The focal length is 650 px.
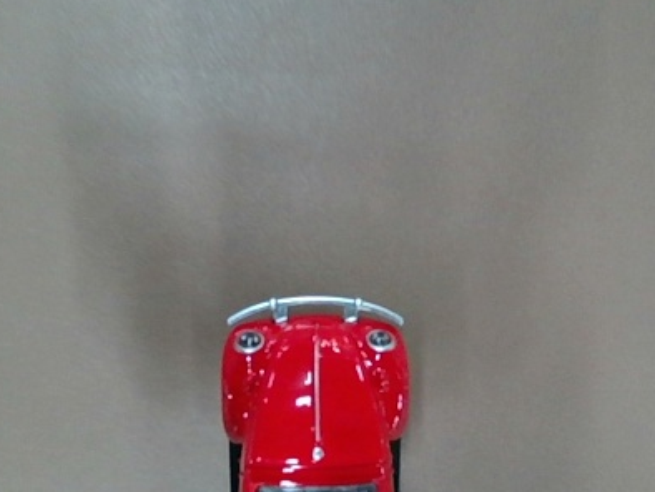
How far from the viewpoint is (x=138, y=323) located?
175 mm

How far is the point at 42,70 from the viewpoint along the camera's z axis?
17.0 centimetres

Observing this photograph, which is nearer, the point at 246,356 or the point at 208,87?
the point at 246,356

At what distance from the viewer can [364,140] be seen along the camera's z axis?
0.175 m

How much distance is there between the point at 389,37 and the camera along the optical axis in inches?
6.82

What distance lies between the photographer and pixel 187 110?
6.78 inches

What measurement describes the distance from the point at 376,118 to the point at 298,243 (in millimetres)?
39

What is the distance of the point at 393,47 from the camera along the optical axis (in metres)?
0.173

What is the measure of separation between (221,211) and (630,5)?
12.3 centimetres

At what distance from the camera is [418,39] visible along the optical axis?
17.4 cm

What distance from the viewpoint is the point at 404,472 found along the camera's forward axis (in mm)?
180

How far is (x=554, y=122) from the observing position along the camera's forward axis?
176 mm

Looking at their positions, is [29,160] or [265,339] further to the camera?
[29,160]

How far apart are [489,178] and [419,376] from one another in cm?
5.8

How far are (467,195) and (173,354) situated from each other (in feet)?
0.299

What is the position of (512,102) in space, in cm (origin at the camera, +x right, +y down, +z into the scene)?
(5.0, -3.9, 17.6)

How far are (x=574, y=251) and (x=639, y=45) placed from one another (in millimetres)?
58

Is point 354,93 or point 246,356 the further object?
point 354,93

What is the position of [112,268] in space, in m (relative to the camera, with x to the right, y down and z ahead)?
(-0.057, 0.006, 0.173)

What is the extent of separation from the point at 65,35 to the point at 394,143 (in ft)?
0.289

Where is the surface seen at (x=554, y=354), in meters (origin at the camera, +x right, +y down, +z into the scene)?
(0.065, 0.031, 0.180)
